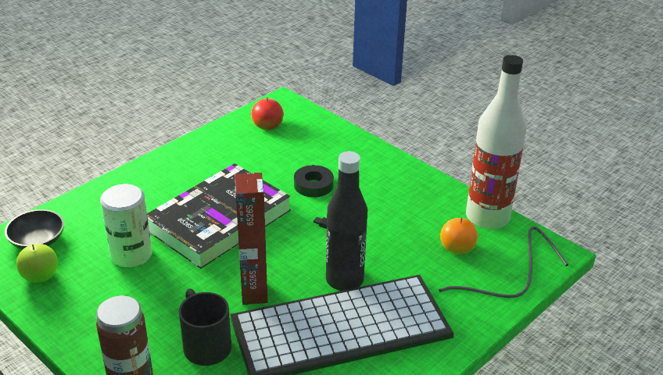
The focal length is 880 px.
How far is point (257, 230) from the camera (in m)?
1.244
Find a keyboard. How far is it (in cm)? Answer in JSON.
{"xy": [339, 327], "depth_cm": 127.3}
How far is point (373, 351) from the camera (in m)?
1.244
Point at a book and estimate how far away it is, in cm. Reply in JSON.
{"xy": [209, 217], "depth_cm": 144.4}
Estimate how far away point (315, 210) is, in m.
1.514
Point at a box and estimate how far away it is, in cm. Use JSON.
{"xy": [252, 237], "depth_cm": 125.0}
